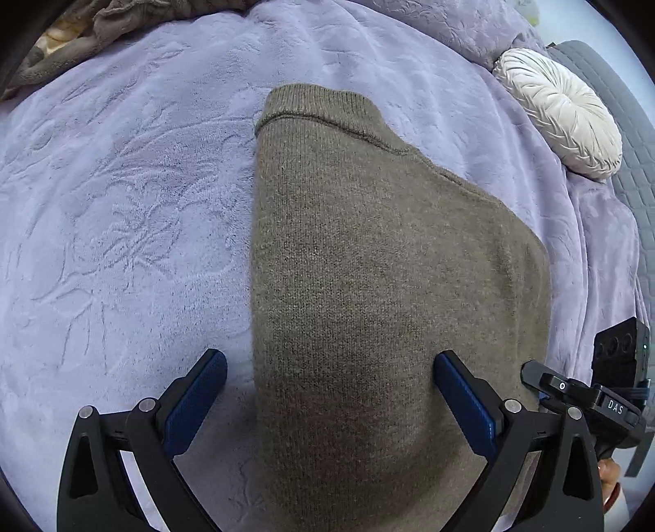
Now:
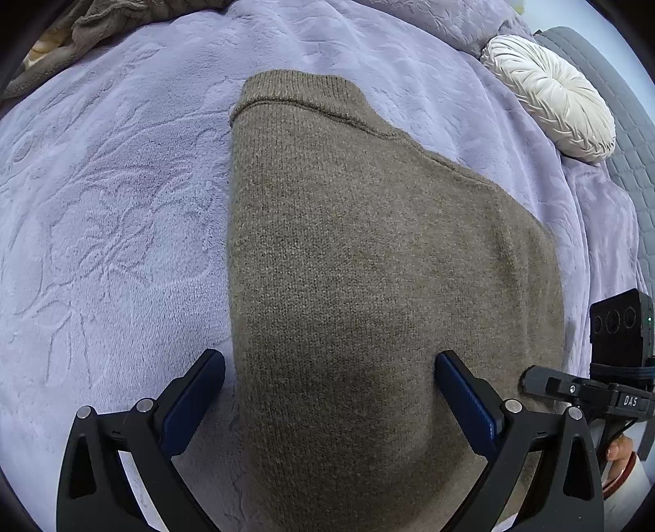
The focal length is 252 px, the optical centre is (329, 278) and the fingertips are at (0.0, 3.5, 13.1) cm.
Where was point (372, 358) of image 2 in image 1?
[377, 355]
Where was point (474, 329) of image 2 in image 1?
[476, 334]
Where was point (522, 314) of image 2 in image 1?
[515, 323]
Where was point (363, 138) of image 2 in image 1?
[378, 154]
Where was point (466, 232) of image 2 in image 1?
[471, 244]
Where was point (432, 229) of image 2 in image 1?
[440, 240]
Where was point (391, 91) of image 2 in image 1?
[404, 105]
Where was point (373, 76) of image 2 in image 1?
[389, 90]
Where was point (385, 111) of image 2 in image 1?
[399, 125]
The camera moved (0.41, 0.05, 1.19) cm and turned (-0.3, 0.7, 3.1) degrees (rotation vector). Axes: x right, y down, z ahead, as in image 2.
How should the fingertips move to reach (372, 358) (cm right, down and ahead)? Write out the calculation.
In image 1: (377, 355)
Lens distortion: small
Without the rotation = (377, 355) rotated by (0.3, -0.7, -3.1) degrees = (378, 351)
Parallax in y = 351 − 358 = -7 px, too small to triangulate
Depth by eye ≈ 8.9 cm
Right of the camera ≈ 1.6 cm
Down from the camera ≈ 3.0 cm
From the fingertips = (right, down, depth) − fingertips = (1.6, 3.0, 8.9) − (0.0, 3.5, 13.1) = (1.6, -0.5, -4.2) cm
Is that point where the fingertips would close? maybe
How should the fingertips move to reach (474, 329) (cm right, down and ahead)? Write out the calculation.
In image 1: (476, 334)
Lens distortion: too large to triangulate
Depth by eye ≈ 11.4 cm
Right of the camera ≈ 7.6 cm
Down from the camera ≈ 2.7 cm
From the fingertips = (right, down, depth) − fingertips = (7.6, 2.7, 11.4) − (0.0, 3.5, 13.1) = (7.6, -0.8, -1.7) cm
Is that point where the fingertips would close? no
